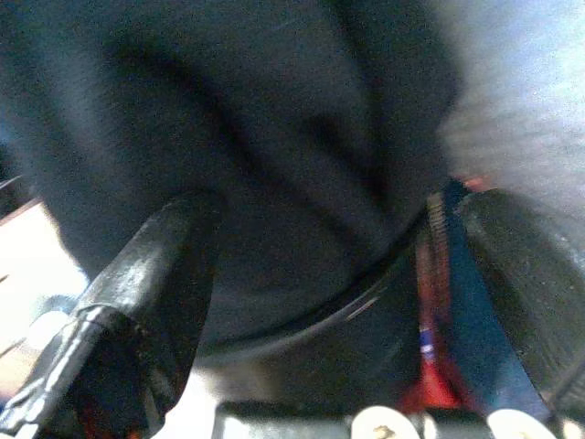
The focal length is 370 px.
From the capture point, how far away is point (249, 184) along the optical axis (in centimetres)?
10.6

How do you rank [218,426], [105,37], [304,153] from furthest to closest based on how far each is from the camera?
1. [304,153]
2. [105,37]
3. [218,426]

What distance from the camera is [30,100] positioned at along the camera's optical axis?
3.33 inches

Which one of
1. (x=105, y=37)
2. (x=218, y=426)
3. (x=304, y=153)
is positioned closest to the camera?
(x=218, y=426)

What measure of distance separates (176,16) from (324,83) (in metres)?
0.037

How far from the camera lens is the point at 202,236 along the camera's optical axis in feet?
0.260

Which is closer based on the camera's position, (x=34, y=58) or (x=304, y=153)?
(x=34, y=58)

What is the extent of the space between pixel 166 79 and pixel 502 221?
0.080 m

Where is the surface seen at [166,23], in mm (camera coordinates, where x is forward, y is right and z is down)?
(77, -26, -40)

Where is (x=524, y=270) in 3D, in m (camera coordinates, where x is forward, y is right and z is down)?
(0.074, 0.046, 0.011)

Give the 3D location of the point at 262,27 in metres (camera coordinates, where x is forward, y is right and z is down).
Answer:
(0.082, -0.007, -0.041)

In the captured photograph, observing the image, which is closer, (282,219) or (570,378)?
(570,378)

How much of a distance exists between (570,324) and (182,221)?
0.075 m

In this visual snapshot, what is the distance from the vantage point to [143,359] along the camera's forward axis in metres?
0.060

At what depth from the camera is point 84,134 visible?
0.086 metres

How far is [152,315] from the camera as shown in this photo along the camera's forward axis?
6.0 cm

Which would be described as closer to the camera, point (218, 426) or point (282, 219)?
point (218, 426)

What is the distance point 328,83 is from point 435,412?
0.076 metres

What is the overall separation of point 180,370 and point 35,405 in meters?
0.022

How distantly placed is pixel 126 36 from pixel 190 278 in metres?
0.051

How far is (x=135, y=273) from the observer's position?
0.208 ft

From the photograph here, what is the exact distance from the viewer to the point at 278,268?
137 millimetres

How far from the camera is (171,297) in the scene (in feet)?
0.211
